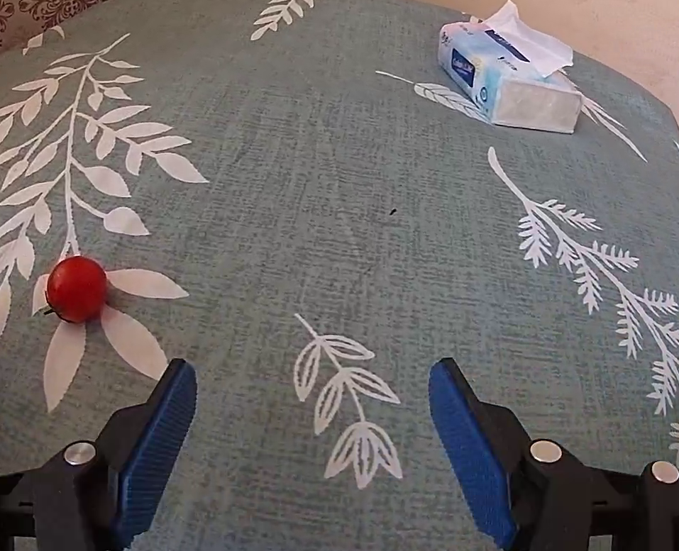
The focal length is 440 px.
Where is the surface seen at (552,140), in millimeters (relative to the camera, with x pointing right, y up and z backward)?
(175, 107, -313)

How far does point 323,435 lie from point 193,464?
0.155ft

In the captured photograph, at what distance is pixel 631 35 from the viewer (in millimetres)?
854

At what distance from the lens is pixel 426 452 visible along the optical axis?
149 millimetres

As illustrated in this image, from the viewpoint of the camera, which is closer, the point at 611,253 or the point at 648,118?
the point at 611,253

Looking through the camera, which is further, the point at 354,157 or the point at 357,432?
the point at 354,157

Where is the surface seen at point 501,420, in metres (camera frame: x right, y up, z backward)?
(0.036, -0.032, -0.089)

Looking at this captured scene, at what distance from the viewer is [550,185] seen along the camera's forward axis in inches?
10.73

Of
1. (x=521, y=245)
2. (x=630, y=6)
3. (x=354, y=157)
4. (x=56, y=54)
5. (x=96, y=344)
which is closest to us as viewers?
(x=96, y=344)

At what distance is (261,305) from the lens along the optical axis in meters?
0.184

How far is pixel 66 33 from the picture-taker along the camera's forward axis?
0.349m

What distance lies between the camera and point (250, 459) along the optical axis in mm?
140

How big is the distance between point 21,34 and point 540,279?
64.9 centimetres

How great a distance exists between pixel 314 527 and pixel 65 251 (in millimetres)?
169

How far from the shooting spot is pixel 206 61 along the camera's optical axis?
1.081ft

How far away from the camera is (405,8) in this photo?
1.437 ft

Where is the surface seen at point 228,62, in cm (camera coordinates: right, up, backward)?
(-9.3, 18.0, -33.0)

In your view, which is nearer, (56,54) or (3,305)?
(3,305)

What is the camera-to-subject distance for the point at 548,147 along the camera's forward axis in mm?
305

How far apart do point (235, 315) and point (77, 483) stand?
4.69 inches

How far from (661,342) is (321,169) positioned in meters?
0.226

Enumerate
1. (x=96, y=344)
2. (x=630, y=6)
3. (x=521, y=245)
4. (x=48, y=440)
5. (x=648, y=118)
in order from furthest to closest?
(x=630, y=6) → (x=648, y=118) → (x=521, y=245) → (x=96, y=344) → (x=48, y=440)
